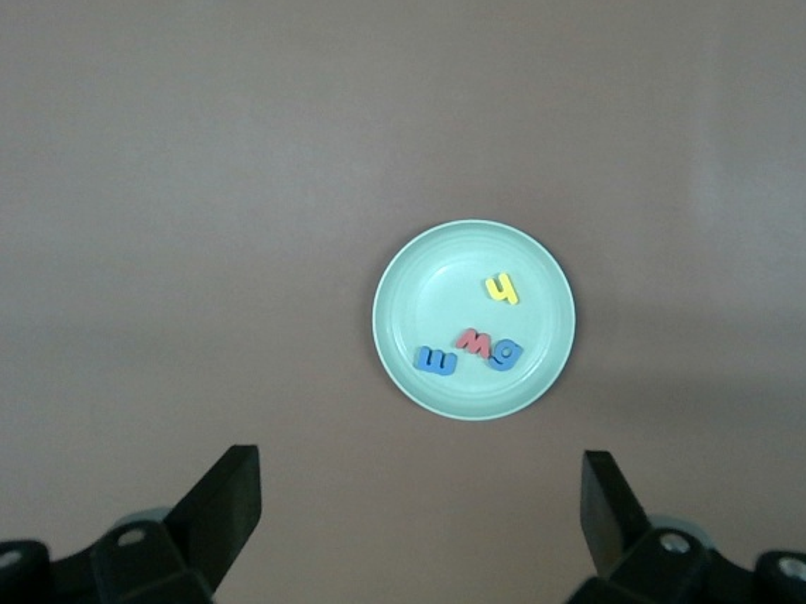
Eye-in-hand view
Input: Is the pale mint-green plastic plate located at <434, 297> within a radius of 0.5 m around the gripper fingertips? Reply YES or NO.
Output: YES
